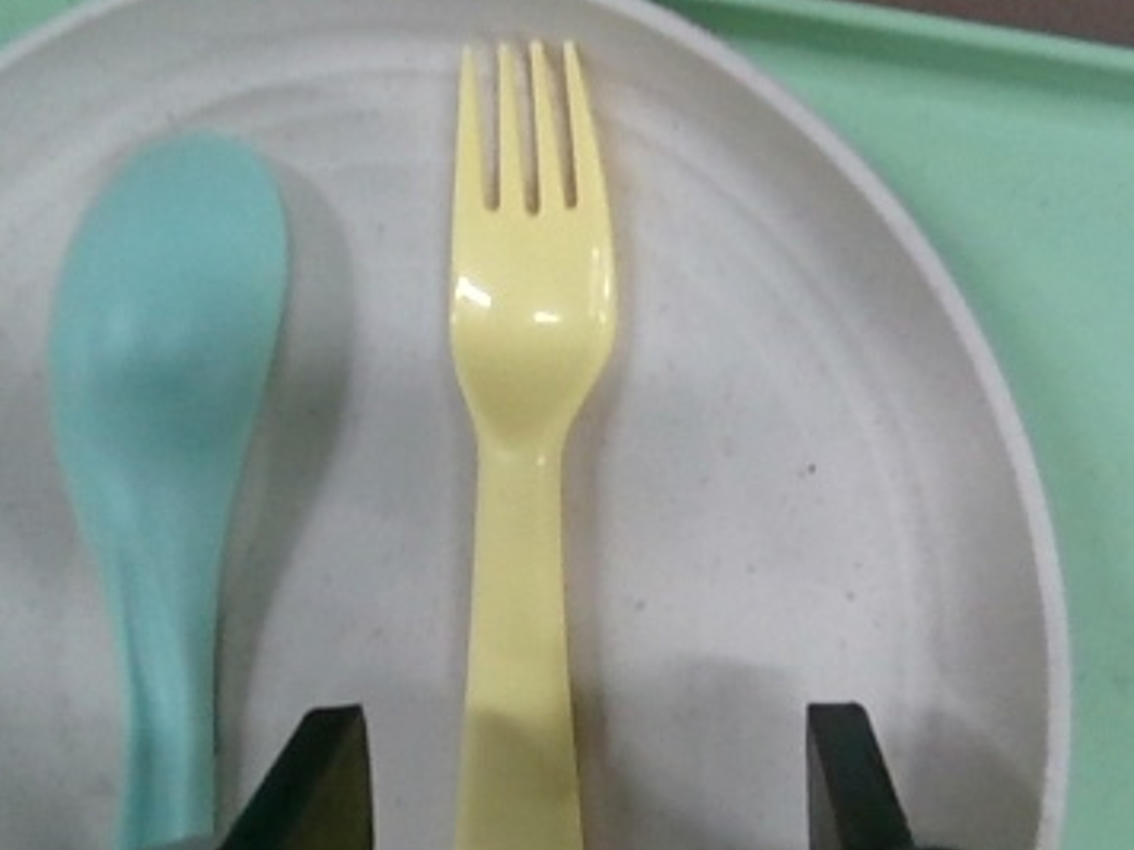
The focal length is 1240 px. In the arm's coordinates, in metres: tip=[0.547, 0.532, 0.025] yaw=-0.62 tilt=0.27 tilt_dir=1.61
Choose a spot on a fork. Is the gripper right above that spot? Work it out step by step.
Fork: at (536, 262)
Spot straight below the gripper: (613, 730)
Offset right in the picture ≈ -0.009 m
Offset up in the picture ≈ 0.067 m
Picture right, in the arm's axes = (cos(yaw), sin(yaw)) = (cos(-0.62), sin(-0.62)) = (0.814, -0.581)
Picture up, in the arm's axes = (-sin(yaw), cos(yaw)) = (0.581, 0.814)
Move = offset right × picture right + offset up × picture up = -0.009 × (0.814, -0.581) + 0.067 × (0.581, 0.814) = (0.032, 0.060) m
New position = tip + move = (0.547, 0.532) + (0.032, 0.060) = (0.579, 0.592) m
Length of the move = √(0.032² + 0.060²) = 0.068 m
Lined up (within 0.02 m)? 0.068 ≥ 0.02, so no
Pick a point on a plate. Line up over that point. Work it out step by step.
Plate: at (804, 491)
Spot straight below the gripper: (613, 730)
Offset right in the picture ≈ 0.029 m
Offset up in the picture ≈ 0.034 m
Picture right, in the arm's axes = (cos(yaw), sin(yaw)) = (cos(-0.62), sin(-0.62)) = (0.814, -0.581)
Picture up, in the arm's axes = (-sin(yaw), cos(yaw)) = (0.581, 0.814)
Move = offset right × picture right + offset up × picture up = 0.029 × (0.814, -0.581) + 0.034 × (0.581, 0.814) = (0.043, 0.011) m
New position = tip + move = (0.547, 0.532) + (0.043, 0.011) = (0.590, 0.543) m
Length of the move = √(0.043² + 0.011²) = 0.044 m
Lined up to begin with (within 0.02 m)? 0.044 ≥ 0.02, so no
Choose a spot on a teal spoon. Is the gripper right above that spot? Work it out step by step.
Teal spoon: at (167, 307)
Spot straight below the gripper: (613, 730)
Offset right in the picture ≈ -0.063 m
Offset up in the picture ≈ 0.062 m
Picture right, in the arm's axes = (cos(yaw), sin(yaw)) = (cos(-0.62), sin(-0.62)) = (0.814, -0.581)
Picture up, in the arm's axes = (-sin(yaw), cos(yaw)) = (0.581, 0.814)
Move = offset right × picture right + offset up × picture up = -0.063 × (0.814, -0.581) + 0.062 × (0.581, 0.814) = (-0.015, 0.087) m
New position = tip + move = (0.547, 0.532) + (-0.015, 0.087) = (0.532, 0.619) m
Length of the move = √((-0.015)² + 0.087²) = 0.088 m
Lined up (within 0.02 m)? 0.088 ≥ 0.02, so no
